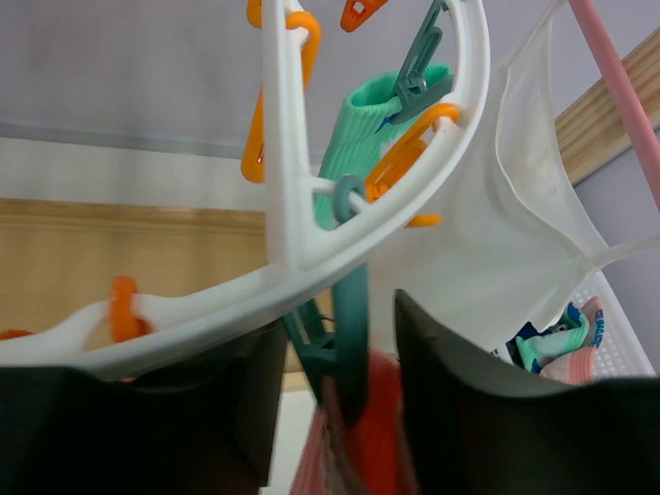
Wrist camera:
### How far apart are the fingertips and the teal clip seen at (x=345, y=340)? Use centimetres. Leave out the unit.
3.0

